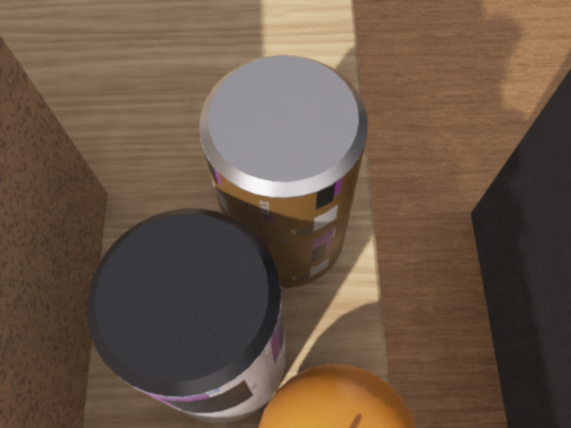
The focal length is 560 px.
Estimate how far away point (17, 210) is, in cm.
22.5
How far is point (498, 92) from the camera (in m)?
1.263
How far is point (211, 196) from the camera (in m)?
0.339
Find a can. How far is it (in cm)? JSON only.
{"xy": [191, 314], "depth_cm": 18.5}
